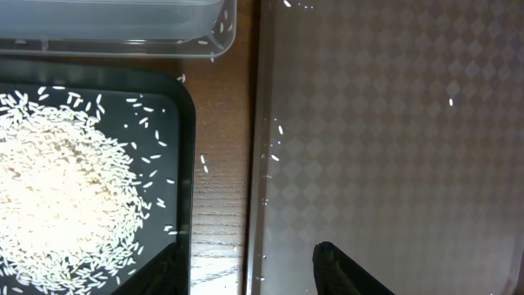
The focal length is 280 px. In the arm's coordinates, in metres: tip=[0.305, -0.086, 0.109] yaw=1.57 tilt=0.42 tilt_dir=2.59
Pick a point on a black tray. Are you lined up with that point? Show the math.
Black tray: pixel (1, 74)
Going straight down, the gripper lands at: (210, 185)
Gap right in the image ~ -0.129 m
Gap up in the image ~ 0.075 m
Image right, in the arm's axes = (cos(yaw), sin(yaw)) = (cos(1.57), sin(1.57)) = (0.001, 1.000)
Image up, in the arm's axes = (-sin(yaw), cos(yaw)) = (-1.000, 0.001)
Move = gap right * image right + gap up * image up = -0.129 * (0.001, 1.000) + 0.075 * (-1.000, 0.001) = (-0.075, -0.129) m
Target = tip + move = (0.305, -0.086) + (-0.075, -0.129) = (0.230, -0.215) m
Distance to move = sqrt((-0.075)**2 + (-0.129)**2) = 0.149 m
Lined up (within 0.02 m)? 0.149 >= 0.02, so no
